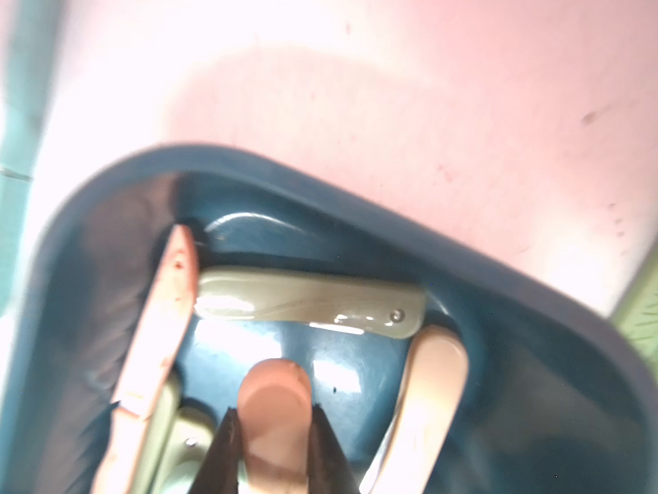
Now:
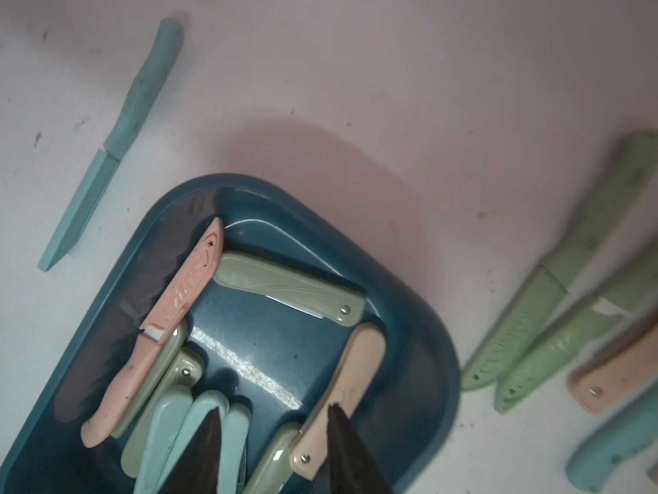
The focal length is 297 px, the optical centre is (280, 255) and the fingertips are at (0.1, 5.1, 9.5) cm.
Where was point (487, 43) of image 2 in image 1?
out of view
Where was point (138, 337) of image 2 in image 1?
[112, 414]
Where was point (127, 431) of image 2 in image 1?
out of view
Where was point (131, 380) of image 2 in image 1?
[122, 472]
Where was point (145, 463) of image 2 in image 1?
out of view
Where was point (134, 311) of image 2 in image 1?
[100, 381]
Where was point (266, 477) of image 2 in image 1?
out of view
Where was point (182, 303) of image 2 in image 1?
[160, 357]
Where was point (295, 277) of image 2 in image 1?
[311, 284]
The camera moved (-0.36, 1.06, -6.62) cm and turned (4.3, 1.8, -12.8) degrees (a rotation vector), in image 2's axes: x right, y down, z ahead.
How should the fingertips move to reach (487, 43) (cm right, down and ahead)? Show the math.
Match in image 1: out of view, so can't triangulate
Depth by eye ≈ 18.0 cm
Right of the camera ≈ 12.6 cm
Down from the camera ≈ -12.0 cm
From the fingertips = (right, down, depth) − fingertips = (12.6, -12.0, 18.0) − (0.1, 5.1, 9.5) = (12.5, -17.1, 8.5) cm
Is that point where the fingertips would close? no
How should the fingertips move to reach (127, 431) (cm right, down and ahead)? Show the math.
Match in image 1: out of view, so can't triangulate
Depth by eye ≈ 22.1 cm
Right of the camera ≈ -11.4 cm
Down from the camera ≈ 12.2 cm
From the fingertips = (right, down, depth) − fingertips = (-11.4, 12.2, 22.1) − (0.1, 5.1, 9.5) = (-11.5, 7.1, 12.6) cm
Is that point where the fingertips would close? no
